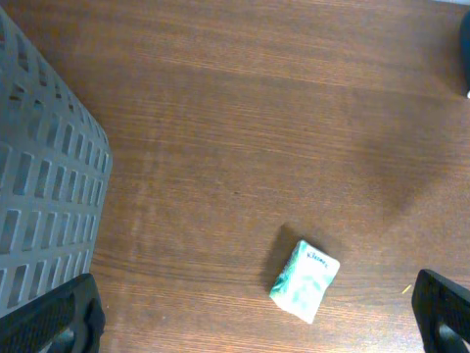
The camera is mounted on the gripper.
The soft teal-and-white tissue pack at pixel (308, 274) sits 27.7 cm from the gripper's fingertips.
In the gripper's forward direction, the gap from the tips to the grey perforated plastic bin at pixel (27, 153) measures 12.7 cm.
The left-right offset of the grey perforated plastic bin with respect to the end effector is 15.6 cm to the left.
